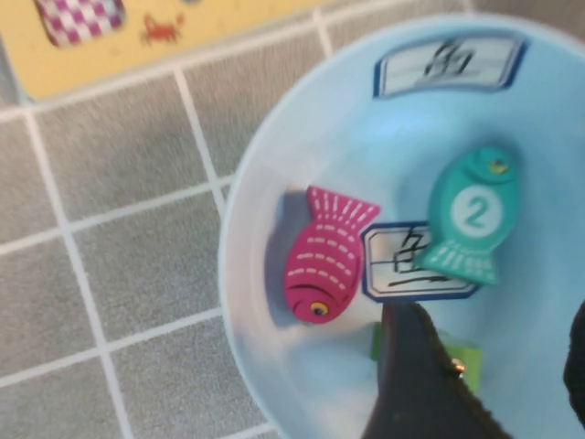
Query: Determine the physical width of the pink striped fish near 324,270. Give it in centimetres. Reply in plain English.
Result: I'd estimate 2.1 centimetres.
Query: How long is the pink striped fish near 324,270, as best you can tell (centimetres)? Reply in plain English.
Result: Roughly 3.8 centimetres at its longest.
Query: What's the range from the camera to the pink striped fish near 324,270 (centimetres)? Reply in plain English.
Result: It's roughly 16.2 centimetres from the lens.
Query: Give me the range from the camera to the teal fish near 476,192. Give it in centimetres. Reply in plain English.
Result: Approximately 16.5 centimetres.
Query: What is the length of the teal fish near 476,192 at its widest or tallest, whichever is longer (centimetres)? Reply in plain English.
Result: Roughly 4.0 centimetres at its longest.
